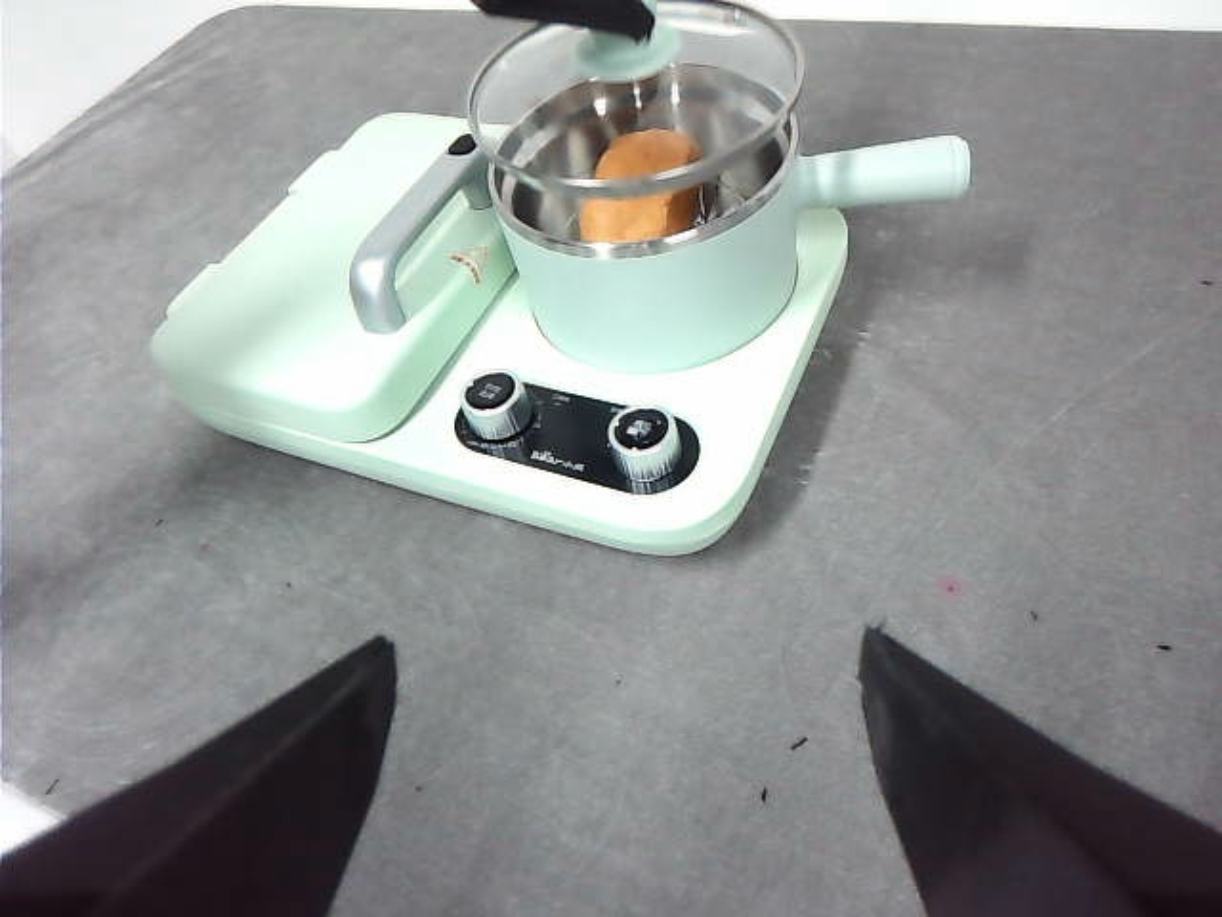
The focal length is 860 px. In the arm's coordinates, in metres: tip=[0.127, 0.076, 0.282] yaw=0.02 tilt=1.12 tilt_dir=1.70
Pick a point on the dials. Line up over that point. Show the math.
Dials: pixel (575, 426)
Spot straight below the gripper: below the picture
Offset right in the picture: about -0.070 m
Offset up in the picture: about 0.243 m
Picture right, in the arm's axes = (cos(yaw), sin(yaw)) = (cos(0.02), sin(0.02)) = (1.000, 0.020)
Picture up, in the arm's axes = (-sin(yaw), cos(yaw)) = (-0.020, 1.000)
Move = offset right * picture right + offset up * picture up = -0.070 * (1.000, 0.020) + 0.243 * (-0.020, 1.000) = (-0.075, 0.242) m
New position = tip + move = (0.127, 0.076) + (-0.075, 0.242) = (0.052, 0.318) m
Length of the move = sqrt((-0.075)^2 + 0.242^2) = 0.253 m
Lined up before moving (within 0.02 m)? 0.253 >= 0.02, so no
